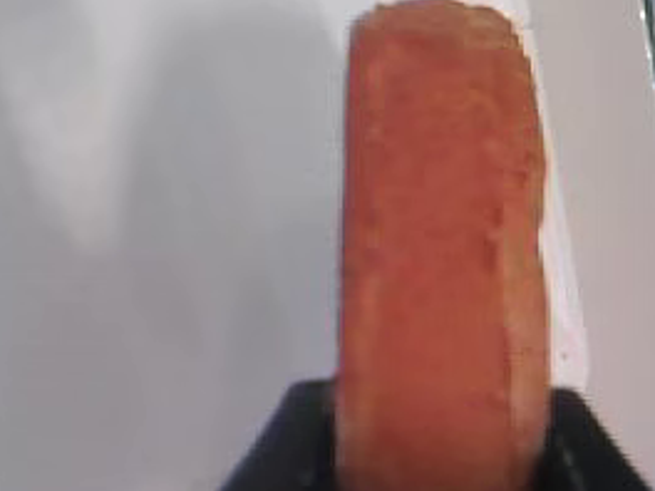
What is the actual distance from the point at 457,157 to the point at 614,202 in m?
0.157

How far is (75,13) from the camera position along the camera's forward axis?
195mm

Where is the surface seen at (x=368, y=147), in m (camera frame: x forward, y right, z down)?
(0.102, 0.003, -0.008)

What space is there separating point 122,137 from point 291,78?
0.109 feet

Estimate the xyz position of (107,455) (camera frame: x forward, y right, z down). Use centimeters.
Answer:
(20.3, -3.5, 3.3)

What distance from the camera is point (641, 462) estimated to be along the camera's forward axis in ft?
0.837

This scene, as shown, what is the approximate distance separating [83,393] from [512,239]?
4.69 inches

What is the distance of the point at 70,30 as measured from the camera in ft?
0.639

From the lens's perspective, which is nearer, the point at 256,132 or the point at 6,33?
the point at 6,33

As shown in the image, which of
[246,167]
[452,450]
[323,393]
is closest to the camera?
[452,450]

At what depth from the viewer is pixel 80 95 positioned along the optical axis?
197 millimetres

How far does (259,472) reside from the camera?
99mm

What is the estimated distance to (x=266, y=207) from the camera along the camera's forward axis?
0.705 feet

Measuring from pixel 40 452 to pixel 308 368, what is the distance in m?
0.049

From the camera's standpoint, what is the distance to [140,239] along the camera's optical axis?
20.3 centimetres

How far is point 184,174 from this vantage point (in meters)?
0.207

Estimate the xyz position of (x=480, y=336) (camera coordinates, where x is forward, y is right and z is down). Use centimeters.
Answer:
(9.3, 1.2, 0.7)

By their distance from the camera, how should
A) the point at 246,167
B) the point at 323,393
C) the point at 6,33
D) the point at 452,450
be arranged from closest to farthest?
the point at 452,450, the point at 323,393, the point at 6,33, the point at 246,167

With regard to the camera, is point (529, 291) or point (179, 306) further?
point (179, 306)

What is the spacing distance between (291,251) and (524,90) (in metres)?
0.115

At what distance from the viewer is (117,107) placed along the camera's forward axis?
0.200 meters

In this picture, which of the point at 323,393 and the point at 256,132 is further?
the point at 256,132

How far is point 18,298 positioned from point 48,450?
2.4 cm
